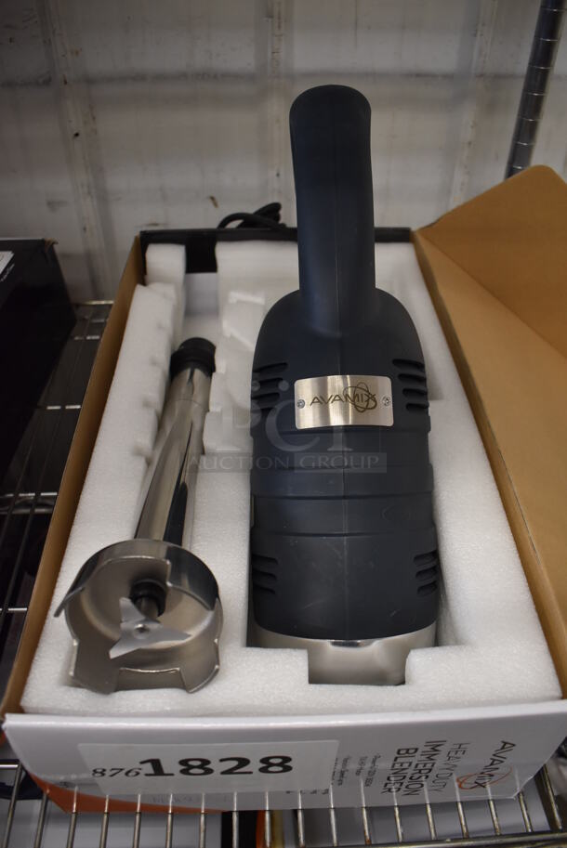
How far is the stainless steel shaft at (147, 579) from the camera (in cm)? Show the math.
Endpoints: (187, 338), (197, 691)
Physical span: about 25.8 cm
Span in the image = sqrt((197 - 187)^2 + (691 - 338)^2) = 353 px
Focal length: about 640 px
Depth = focal length * physical span / span in the image = 640 * 25.8 / 353 = 46.8 cm
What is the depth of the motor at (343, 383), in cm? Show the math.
Endpoints: (347, 85), (343, 684)
Physical span: about 39.9 cm
Span in the image = sqrt((347 - 343)^2 + (684 - 85)^2) = 599 px
Depth = focal length * physical span / span in the image = 640 * 39.9 / 599 = 42.6 cm
